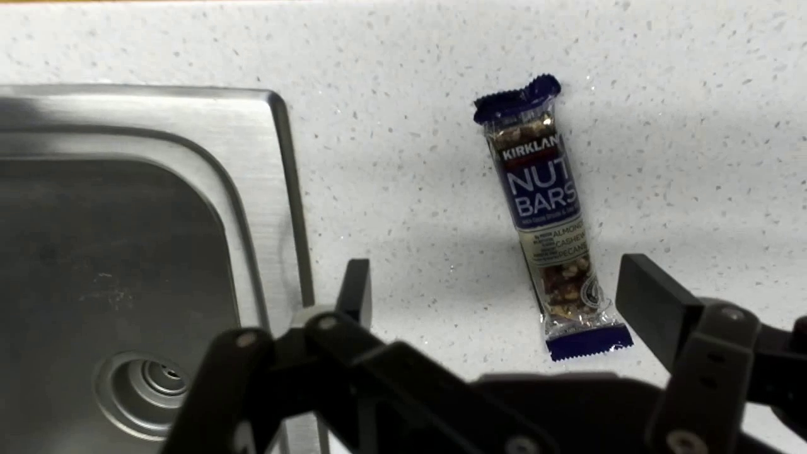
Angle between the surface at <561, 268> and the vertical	81 deg
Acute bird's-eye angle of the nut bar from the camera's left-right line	69 deg
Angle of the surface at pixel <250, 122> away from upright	88 deg
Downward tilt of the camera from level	67 deg
